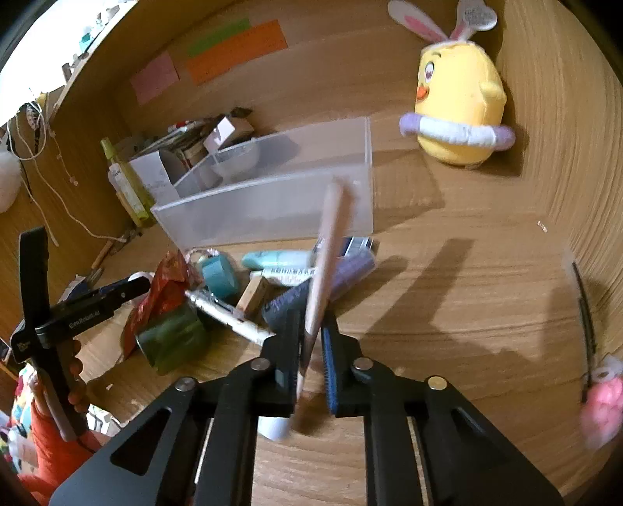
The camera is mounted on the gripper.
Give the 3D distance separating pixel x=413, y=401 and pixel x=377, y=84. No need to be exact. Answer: 427 mm
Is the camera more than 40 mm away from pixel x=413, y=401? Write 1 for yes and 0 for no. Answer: 1
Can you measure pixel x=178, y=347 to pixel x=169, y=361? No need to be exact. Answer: 13 mm
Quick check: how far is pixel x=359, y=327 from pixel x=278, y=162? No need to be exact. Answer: 283 mm
